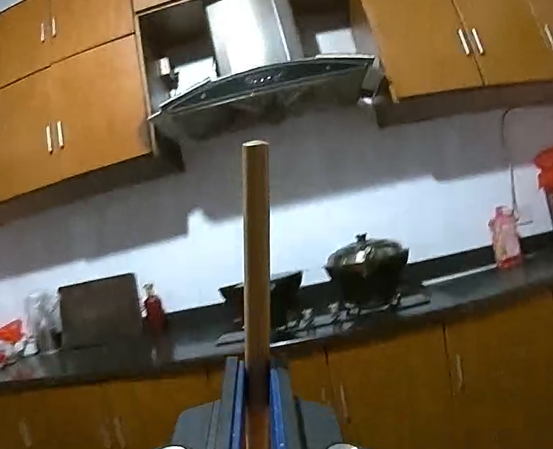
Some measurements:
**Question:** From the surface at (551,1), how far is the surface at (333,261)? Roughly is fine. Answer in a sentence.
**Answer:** The actual distance between the surface at (551,1) and the surface at (333,261) is close to 1.5 m.

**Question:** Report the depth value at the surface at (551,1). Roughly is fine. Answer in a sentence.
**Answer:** The surface at (551,1) lies at roughly 1.5 m from the camera.

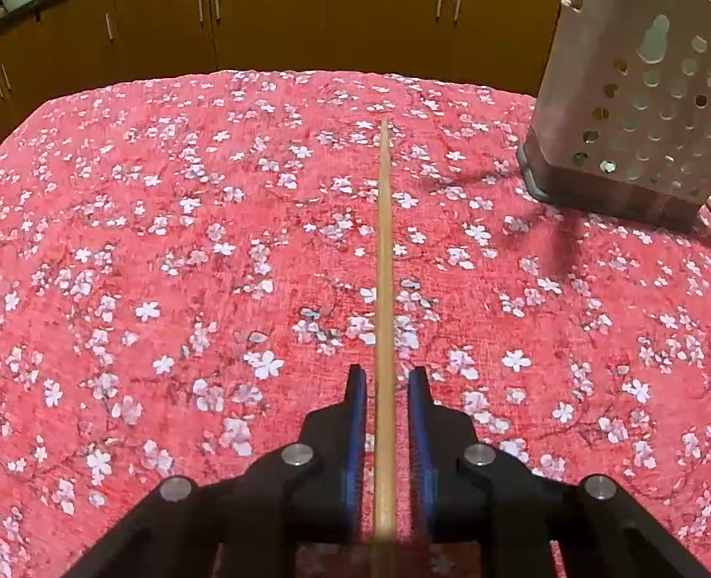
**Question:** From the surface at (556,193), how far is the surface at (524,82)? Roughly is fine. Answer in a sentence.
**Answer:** The actual distance between the surface at (556,193) and the surface at (524,82) is close to 1.3 m.

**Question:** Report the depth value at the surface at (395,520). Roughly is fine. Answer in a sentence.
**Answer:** The surface at (395,520) lies at roughly 0.1 m from the camera.

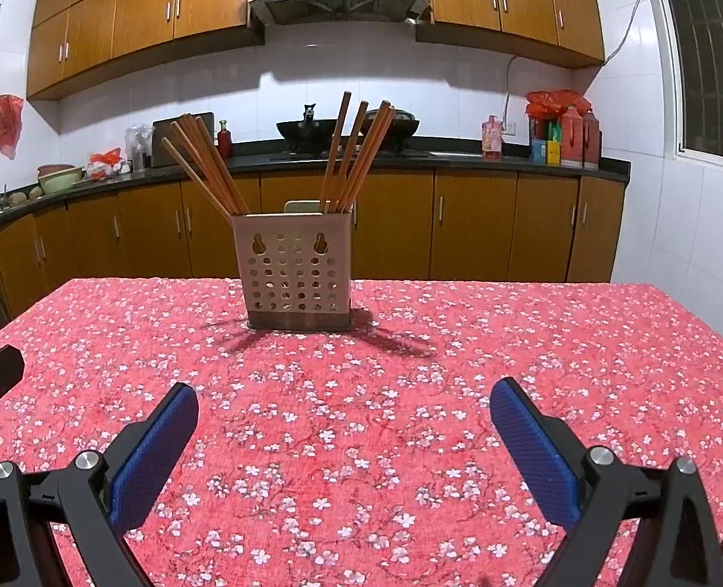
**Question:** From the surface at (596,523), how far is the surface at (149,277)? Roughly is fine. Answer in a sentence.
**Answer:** The actual distance between the surface at (596,523) and the surface at (149,277) is close to 1.9 m.

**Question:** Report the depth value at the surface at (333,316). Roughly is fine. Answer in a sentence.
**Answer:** The surface at (333,316) lies at roughly 0.4 m from the camera.

